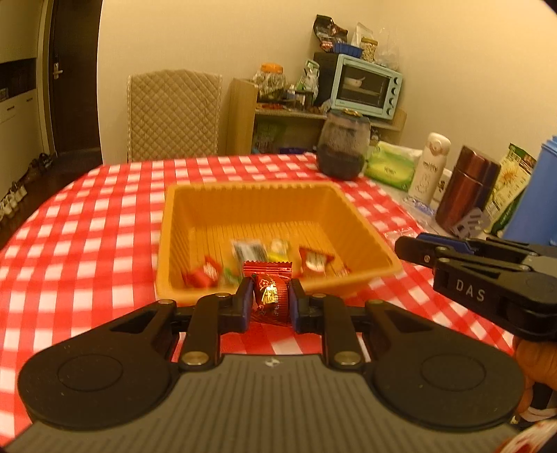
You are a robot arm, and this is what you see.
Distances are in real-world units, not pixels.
Measure the straight-line distance from the spot at (x=475, y=163) to the spot at (x=335, y=30). A rough figure will do. Answer: 122 centimeters
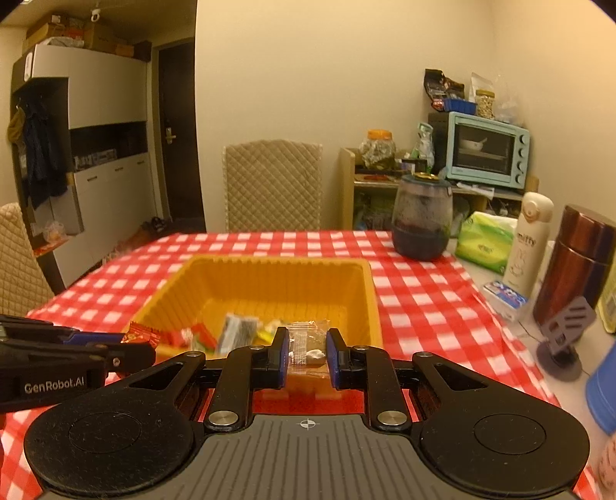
Measure the straight-line distance from the spot at (x=349, y=308) to the spot at (x=172, y=321). A rough figure will do. Answer: 24 centimeters
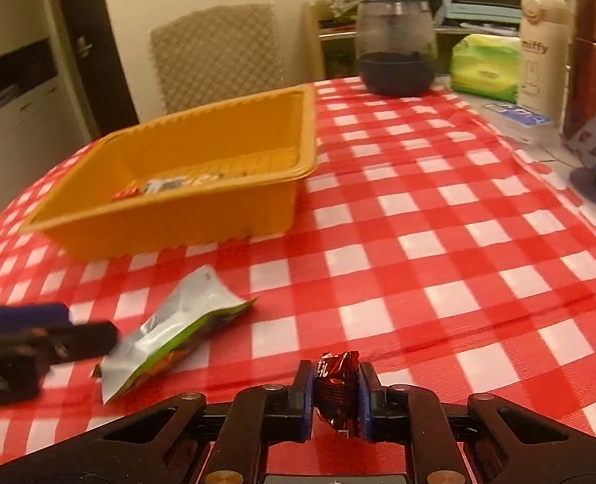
Measure the straight-line distance from the spot at (x=445, y=442) to the spot at (x=233, y=315). A rough figure will do. Answer: 18 centimeters
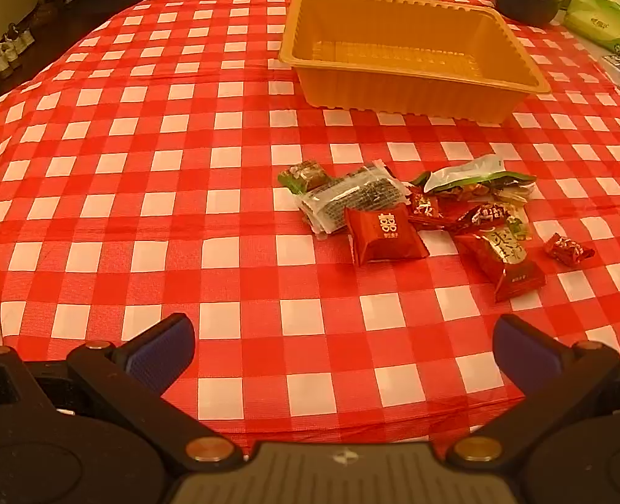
Measure the straight-line distance from the spot at (x=229, y=391) to the spot at (x=273, y=317). A rough figure will do. Answer: 6 centimeters
